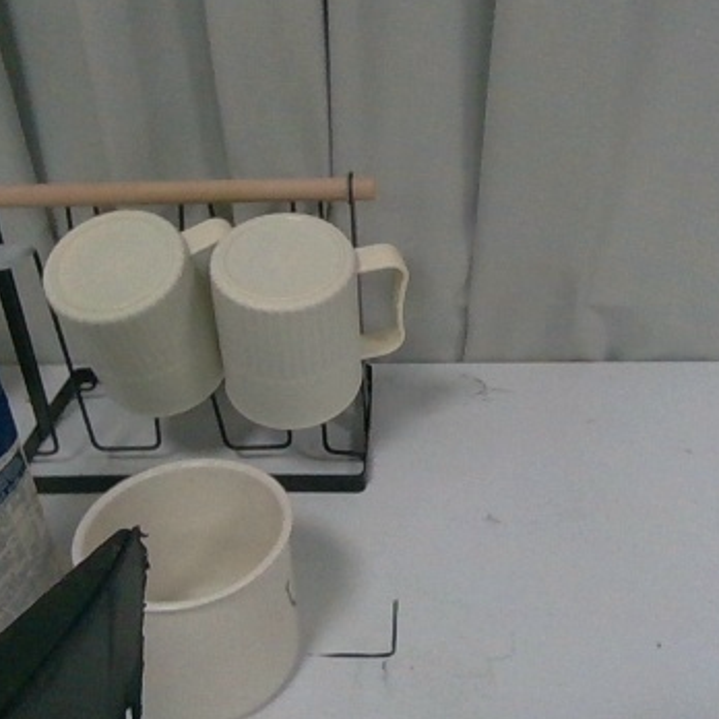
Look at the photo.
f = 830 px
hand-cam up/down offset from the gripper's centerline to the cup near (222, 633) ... down by 19.9 centimeters
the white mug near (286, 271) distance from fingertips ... 32.8 centimeters
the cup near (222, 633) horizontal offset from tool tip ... left by 7.3 centimeters
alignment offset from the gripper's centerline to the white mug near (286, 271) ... left by 5.7 centimeters, down by 10.6 centimeters
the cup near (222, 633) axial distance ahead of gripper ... 15.6 centimeters
